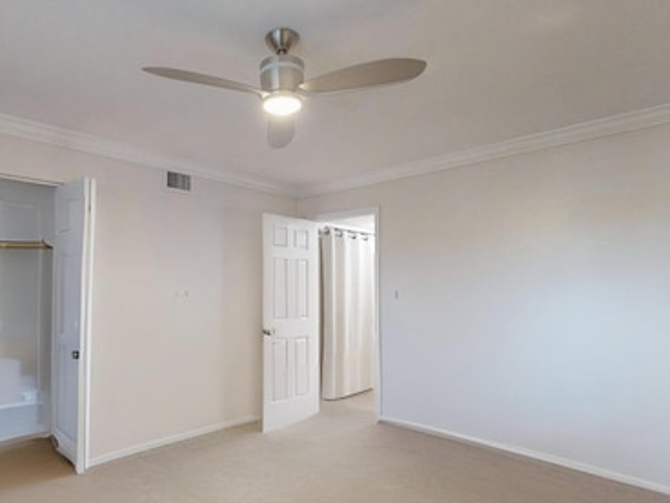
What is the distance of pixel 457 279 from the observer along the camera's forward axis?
13.7 ft

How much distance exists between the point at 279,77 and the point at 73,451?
3.00 m

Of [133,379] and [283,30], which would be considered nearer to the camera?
[283,30]

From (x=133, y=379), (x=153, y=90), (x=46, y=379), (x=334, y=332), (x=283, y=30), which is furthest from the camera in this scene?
(x=334, y=332)

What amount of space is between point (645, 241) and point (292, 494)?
116 inches

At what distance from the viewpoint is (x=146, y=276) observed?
353cm

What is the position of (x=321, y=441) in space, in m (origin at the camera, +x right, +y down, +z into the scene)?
(-0.16, 1.70, 3.85)

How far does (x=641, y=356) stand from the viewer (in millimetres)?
3379

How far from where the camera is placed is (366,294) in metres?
6.09

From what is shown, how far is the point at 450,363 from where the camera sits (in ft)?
13.6

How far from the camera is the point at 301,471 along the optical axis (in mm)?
3196

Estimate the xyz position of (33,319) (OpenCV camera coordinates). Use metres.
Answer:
(-3.21, 0.73, 4.13)

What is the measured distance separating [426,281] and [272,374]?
5.70ft

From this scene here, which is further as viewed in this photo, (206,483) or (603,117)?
(603,117)

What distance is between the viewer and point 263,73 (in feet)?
6.64

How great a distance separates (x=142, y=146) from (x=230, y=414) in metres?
2.66

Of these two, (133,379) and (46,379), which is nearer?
(133,379)

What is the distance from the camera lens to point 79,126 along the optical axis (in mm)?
2990

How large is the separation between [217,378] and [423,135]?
284 cm

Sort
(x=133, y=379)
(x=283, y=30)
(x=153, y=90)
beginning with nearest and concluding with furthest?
(x=283, y=30) → (x=153, y=90) → (x=133, y=379)

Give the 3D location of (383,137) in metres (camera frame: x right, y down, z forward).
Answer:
(0.34, -0.89, 3.59)

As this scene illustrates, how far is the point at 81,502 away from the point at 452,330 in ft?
10.6

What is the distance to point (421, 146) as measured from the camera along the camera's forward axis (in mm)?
3910
